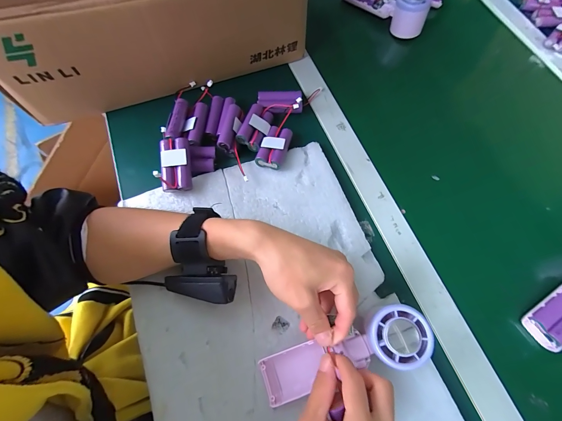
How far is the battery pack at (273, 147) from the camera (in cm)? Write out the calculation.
Opposite edges: (279, 127), (264, 167)
Real size ≈ 5.8 cm
Size in pixels = √((279 − 264)² + (167 − 127)²) = 43 px
Focal length ≈ 280 px
Distance = focal length × real size / size in pixels = 280 × 5.8 / 43 = 37.8 cm
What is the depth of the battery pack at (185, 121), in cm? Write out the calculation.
Opposite edges: (201, 101), (190, 144)
Real size ≈ 6.0 cm
Size in pixels = √((201 − 190)² + (144 − 101)²) = 44 px
Distance = focal length × real size / size in pixels = 280 × 6.0 / 44 = 38.2 cm
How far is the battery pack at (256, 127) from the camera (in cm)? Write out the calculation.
Opposite edges: (262, 105), (241, 144)
Real size ≈ 6.3 cm
Size in pixels = √((262 − 241)² + (144 − 105)²) = 44 px
Distance = focal length × real size / size in pixels = 280 × 6.3 / 44 = 40.1 cm
